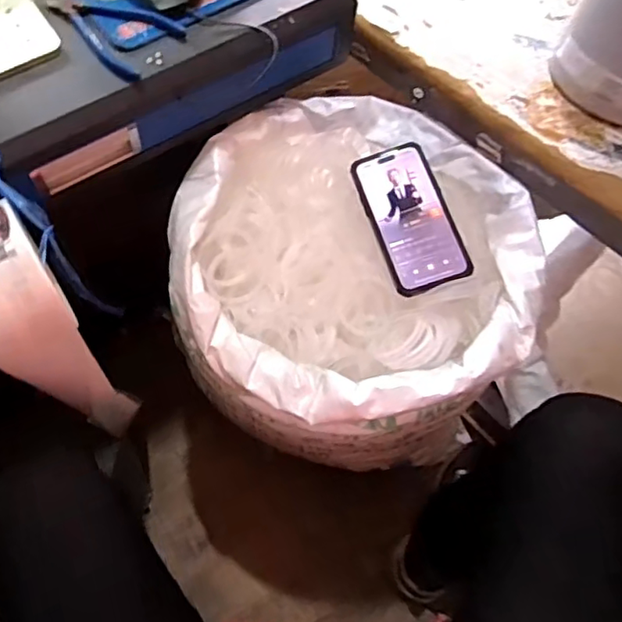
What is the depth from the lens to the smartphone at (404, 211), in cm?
65.0
